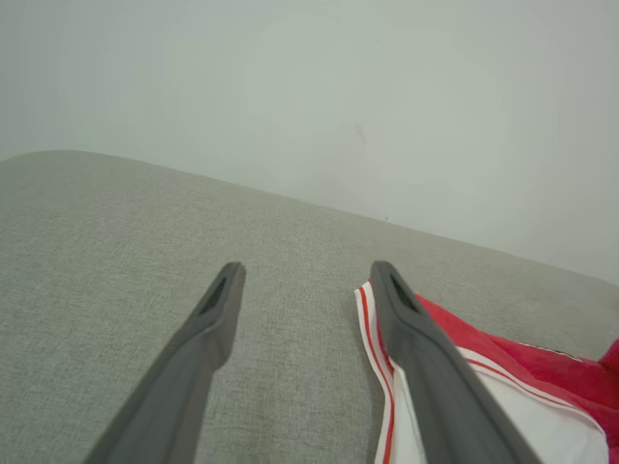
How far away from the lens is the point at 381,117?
0.66 meters

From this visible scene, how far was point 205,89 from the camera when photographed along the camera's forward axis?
0.63 metres

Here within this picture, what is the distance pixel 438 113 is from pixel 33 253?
696mm

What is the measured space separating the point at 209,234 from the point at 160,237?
44mm

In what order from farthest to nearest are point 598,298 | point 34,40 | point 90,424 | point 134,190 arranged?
point 34,40, point 598,298, point 134,190, point 90,424

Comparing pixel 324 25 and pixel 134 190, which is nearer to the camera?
pixel 134 190

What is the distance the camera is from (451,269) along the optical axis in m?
0.38

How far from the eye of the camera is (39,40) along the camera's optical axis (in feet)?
1.88

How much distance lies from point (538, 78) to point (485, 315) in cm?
58.3

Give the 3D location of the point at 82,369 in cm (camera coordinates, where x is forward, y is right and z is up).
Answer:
(16.8, -12.9, -7.8)

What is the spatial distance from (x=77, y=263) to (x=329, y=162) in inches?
21.57

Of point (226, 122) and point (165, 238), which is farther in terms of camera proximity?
point (226, 122)

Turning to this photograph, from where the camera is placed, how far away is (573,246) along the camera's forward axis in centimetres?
81.6

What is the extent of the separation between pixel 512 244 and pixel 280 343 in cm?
80.2

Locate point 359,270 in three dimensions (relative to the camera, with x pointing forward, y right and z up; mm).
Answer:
(318, 51, -39)

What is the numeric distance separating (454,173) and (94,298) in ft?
2.37

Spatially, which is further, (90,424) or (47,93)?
(47,93)

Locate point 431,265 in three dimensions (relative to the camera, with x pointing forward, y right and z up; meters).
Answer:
(0.374, 0.145, -0.040)

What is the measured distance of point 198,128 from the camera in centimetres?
66.1

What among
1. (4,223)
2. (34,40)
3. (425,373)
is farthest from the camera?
(34,40)

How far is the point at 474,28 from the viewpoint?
0.60 m

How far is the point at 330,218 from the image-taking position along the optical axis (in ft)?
1.38

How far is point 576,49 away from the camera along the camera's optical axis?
61.4cm
